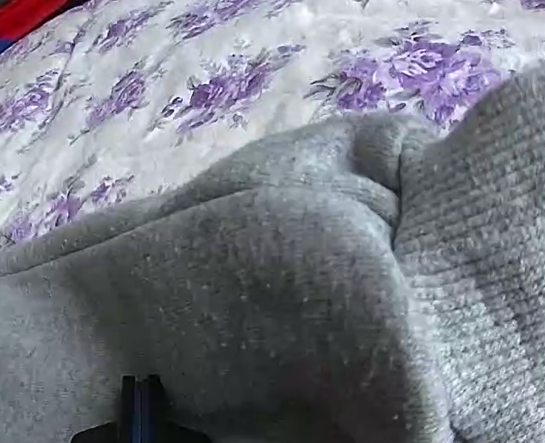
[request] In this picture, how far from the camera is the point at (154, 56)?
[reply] 25.9 cm
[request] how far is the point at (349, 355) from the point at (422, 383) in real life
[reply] 1.4 cm
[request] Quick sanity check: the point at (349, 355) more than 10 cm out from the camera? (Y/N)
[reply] N
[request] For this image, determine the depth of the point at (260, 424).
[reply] 9.1 cm
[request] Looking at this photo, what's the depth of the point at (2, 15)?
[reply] 40.1 cm
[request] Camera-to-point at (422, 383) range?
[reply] 6.8 cm
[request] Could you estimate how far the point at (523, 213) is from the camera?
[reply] 6.9 cm
